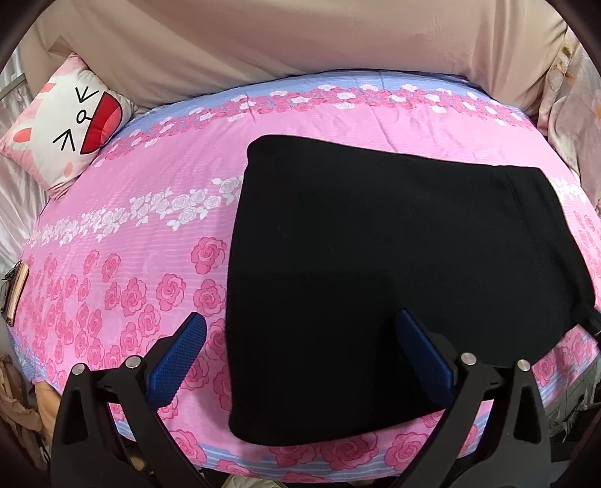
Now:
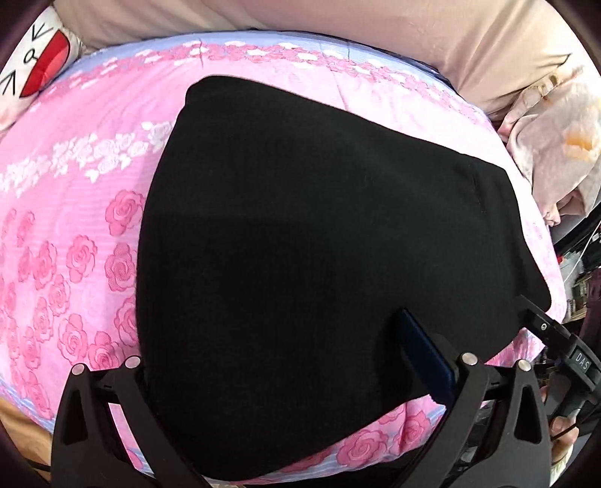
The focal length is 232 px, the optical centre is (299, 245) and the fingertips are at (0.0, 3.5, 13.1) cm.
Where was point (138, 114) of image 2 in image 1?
[207, 171]
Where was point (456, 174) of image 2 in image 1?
[494, 189]
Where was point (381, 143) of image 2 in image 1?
[419, 176]
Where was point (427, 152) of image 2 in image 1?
[463, 174]
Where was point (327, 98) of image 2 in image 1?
[371, 135]
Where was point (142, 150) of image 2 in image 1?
[216, 203]
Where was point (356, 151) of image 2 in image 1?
[397, 190]
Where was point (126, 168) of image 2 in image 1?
[204, 218]
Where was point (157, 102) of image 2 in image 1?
[222, 159]
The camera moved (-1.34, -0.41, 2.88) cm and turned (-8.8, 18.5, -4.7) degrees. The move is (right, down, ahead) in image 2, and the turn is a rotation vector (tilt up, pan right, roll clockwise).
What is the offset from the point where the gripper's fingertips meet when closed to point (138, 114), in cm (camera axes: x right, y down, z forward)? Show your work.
Match in image 1: (207, 171)
Lens distortion: too large to triangulate
Depth ~ 17.1 cm
Right of the camera ~ -17.1 cm
Down from the camera ~ -13.9 cm
Offset = (right, down, depth) - fingertips = (-17.1, -13.9, 17.1) - (0.0, 3.5, 13.1) = (-17.1, -17.4, 4.0) cm
Is that point where the fingertips would close? no
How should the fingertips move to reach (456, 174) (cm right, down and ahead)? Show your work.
Match in image 1: (494, 189)
Lens distortion: too large to triangulate
Depth ~ 16.2 cm
Right of the camera ~ 13.7 cm
Down from the camera ~ -6.2 cm
Offset = (right, down, depth) - fingertips = (13.7, -6.2, 16.2) - (0.0, 3.5, 13.1) = (13.7, -9.7, 3.1) cm
Is that point where the fingertips would close? no
